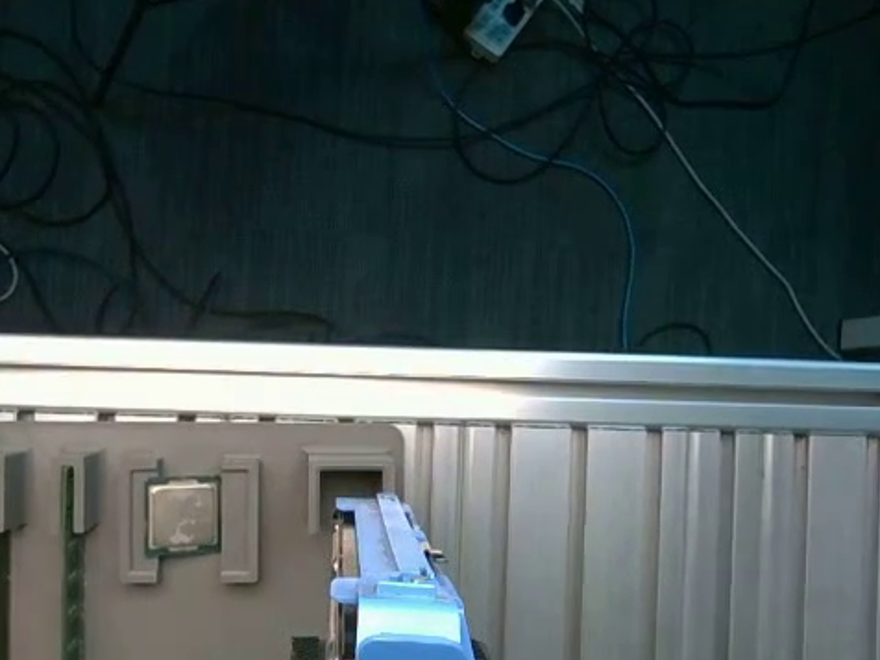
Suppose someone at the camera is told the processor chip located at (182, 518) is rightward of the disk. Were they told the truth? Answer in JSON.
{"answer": "no"}
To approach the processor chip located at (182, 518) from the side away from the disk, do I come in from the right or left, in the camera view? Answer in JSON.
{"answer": "left"}
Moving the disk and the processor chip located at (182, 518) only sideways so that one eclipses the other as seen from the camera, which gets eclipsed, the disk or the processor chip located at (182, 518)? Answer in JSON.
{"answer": "the processor chip"}
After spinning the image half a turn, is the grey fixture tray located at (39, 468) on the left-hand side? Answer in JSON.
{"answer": "no"}
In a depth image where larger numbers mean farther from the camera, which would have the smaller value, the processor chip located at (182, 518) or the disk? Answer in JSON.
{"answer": "the disk"}
